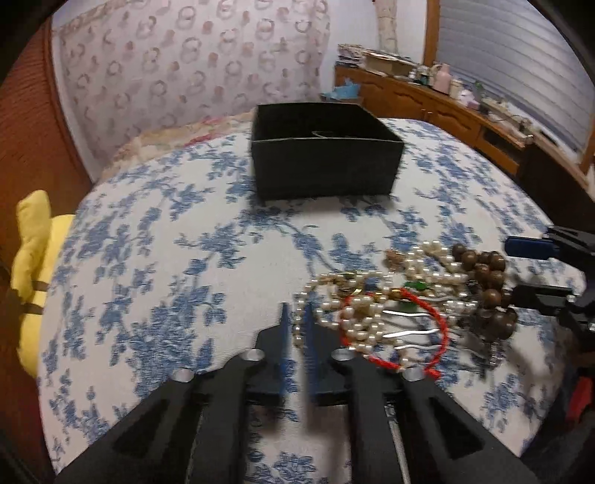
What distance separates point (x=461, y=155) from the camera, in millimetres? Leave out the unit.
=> 291
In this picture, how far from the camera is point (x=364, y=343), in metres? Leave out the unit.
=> 0.115
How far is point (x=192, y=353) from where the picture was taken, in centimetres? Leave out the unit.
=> 11.4
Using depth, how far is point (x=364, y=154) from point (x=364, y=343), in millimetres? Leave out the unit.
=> 140
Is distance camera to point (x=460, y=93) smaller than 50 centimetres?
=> nope
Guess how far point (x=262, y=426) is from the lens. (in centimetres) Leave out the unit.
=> 9.0
